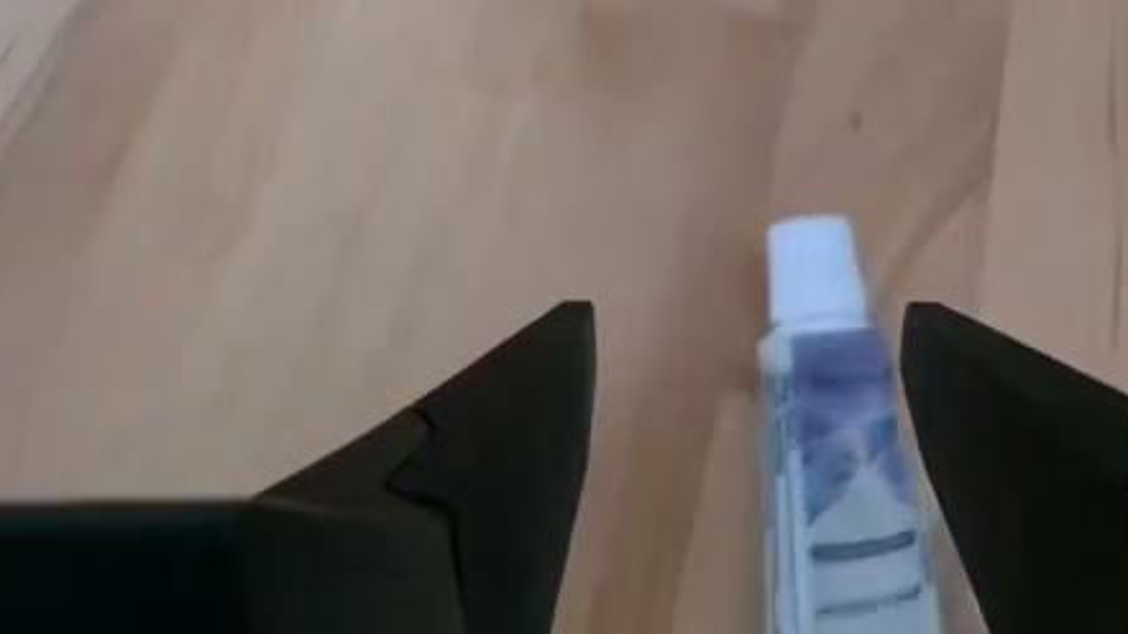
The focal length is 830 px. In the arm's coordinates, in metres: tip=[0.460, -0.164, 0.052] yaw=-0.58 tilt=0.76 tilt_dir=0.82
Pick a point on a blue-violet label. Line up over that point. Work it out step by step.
Blue-violet label: pixel (840, 476)
Spot straight below the gripper: (694, 402)
Offset right in the picture ≈ 0.020 m
Offset up in the picture ≈ -0.014 m
Picture right, in the arm's axes = (cos(yaw), sin(yaw)) = (cos(-0.58), sin(-0.58)) = (0.836, -0.548)
Picture up, in the arm's axes = (-sin(yaw), cos(yaw)) = (0.548, 0.836)
Move = offset right × picture right + offset up × picture up = 0.020 × (0.836, -0.548) + (-0.014) × (0.548, 0.836) = (0.009, -0.023) m
New position = tip + move = (0.460, -0.164) + (0.009, -0.023) = (0.469, -0.187) m
Length of the move = √(0.009² + (-0.023)²) = 0.025 m
Lined up to begin with (within 0.02 m)? 0.025 ≥ 0.02, so no
